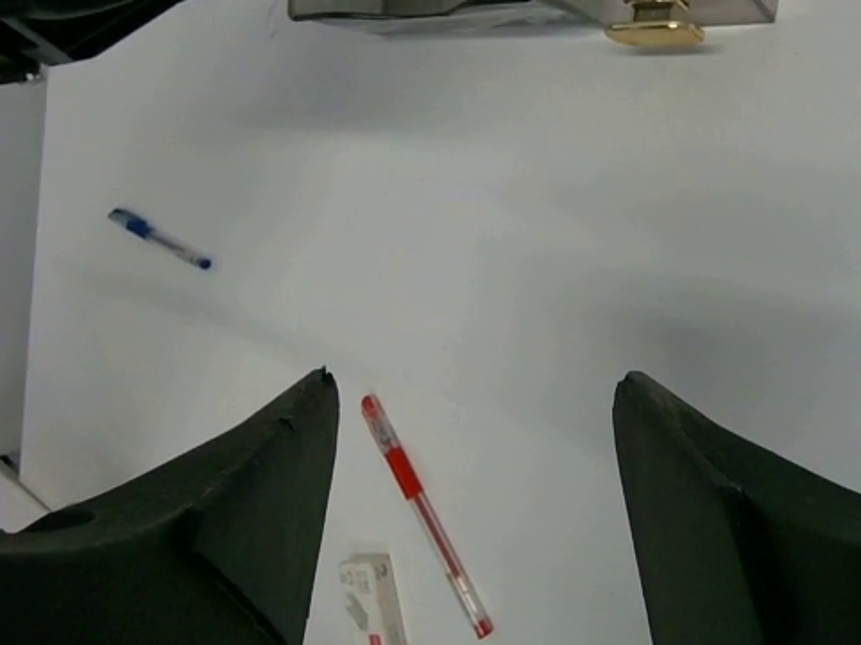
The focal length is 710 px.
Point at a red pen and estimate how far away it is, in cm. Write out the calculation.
Location: (387, 439)
Edge pixels: (365, 397), (486, 635)
Apparent size = √((486 − 365)² + (635 − 397)²) = 267 px
Real size ≈ 14.9 cm
Distance from the camera = focal length × real size / apparent size = 710 × 14.9 / 267 = 39.6 cm
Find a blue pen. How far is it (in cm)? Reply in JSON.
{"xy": [131, 221], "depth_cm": 58.6}
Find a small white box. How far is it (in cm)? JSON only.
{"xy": [366, 574], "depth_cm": 42.2}
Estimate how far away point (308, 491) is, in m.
0.12
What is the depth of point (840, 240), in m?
0.28
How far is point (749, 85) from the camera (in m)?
0.30
